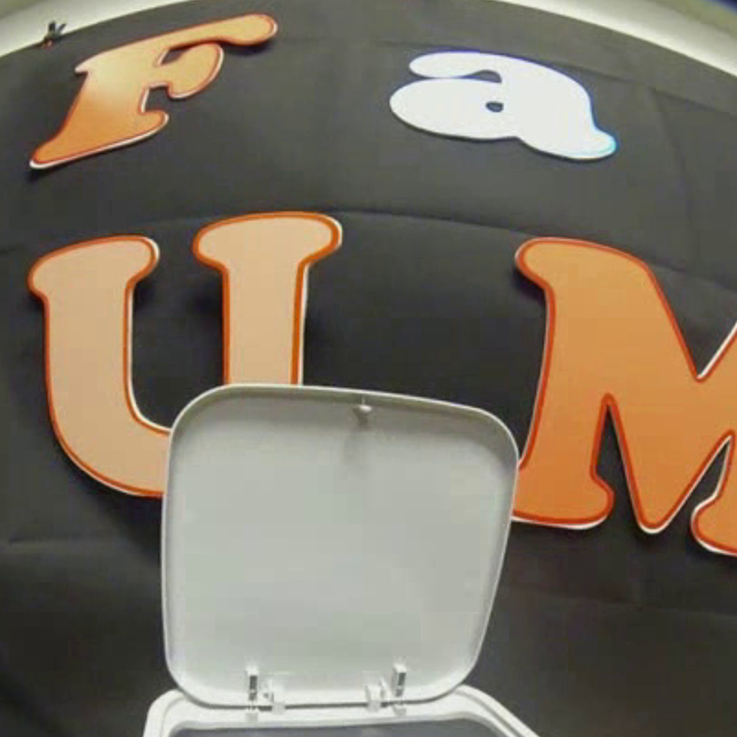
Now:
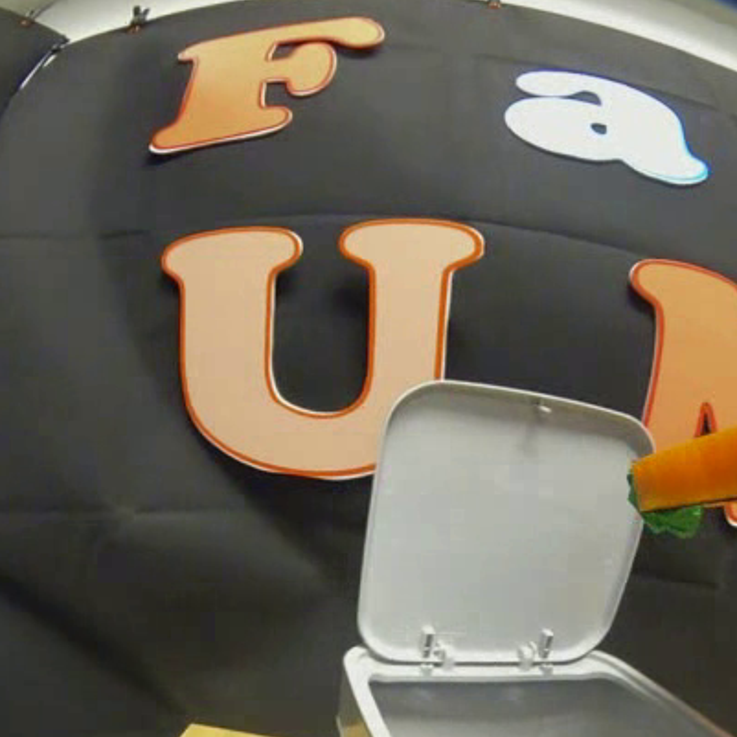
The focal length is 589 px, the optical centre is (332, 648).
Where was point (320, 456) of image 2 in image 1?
hidden
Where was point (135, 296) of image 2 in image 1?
[5, 316]
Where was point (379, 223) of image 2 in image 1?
[237, 221]
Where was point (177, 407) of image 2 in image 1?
[45, 429]
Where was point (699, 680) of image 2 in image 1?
[618, 703]
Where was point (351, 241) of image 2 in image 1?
[205, 242]
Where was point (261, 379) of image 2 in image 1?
[121, 396]
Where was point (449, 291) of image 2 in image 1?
[305, 287]
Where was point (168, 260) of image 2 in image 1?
[34, 276]
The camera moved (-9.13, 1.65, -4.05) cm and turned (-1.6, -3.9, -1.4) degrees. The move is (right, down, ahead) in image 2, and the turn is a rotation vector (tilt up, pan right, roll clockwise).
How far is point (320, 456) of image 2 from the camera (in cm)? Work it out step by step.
In image 1: hidden, so can't triangulate
Depth by eye ≈ 57.0 cm
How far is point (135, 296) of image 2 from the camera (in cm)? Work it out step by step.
In image 1: (5, 316)
Lens distortion: too large to triangulate
Depth by eye ≈ 50.4 cm
